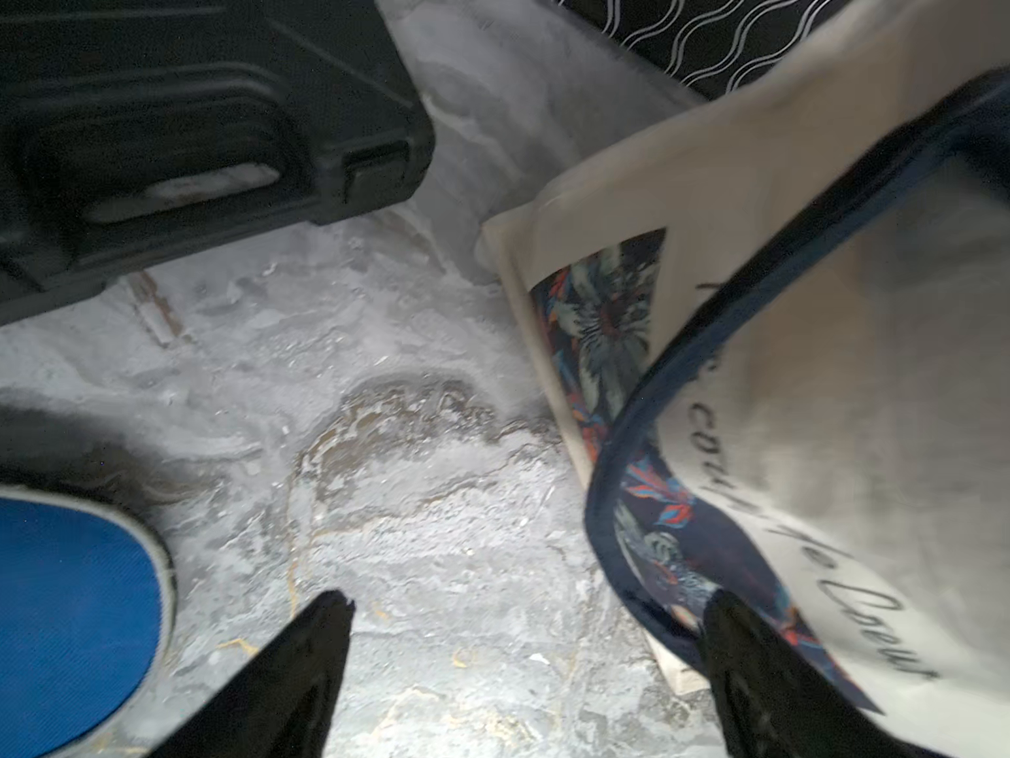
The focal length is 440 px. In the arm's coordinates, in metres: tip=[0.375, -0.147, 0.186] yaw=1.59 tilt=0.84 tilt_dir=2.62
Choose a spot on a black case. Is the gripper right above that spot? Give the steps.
Black case: pixel (80, 102)
Where the gripper would land: (376, 539)
Error right in the image ≈ -0.127 m
Error up in the image ≈ 0.155 m
Image right, in the arm's axes = (cos(yaw), sin(yaw)) = (cos(1.59), sin(1.59)) = (-0.019, 1.000)
Image up, in the arm's axes = (-sin(yaw), cos(yaw)) = (-1.000, -0.019)
Move = error right × image right + error up × image up = -0.127 × (-0.019, 1.000) + 0.155 × (-1.000, -0.019) = (-0.153, -0.130) m
Target = tip + move = (0.375, -0.147) + (-0.153, -0.130) = (0.222, -0.277) m
Length of the move = √((-0.153)² + (-0.130)²) = 0.201 m
Lined up (within 0.02 m)? 0.201 ≥ 0.02, so no
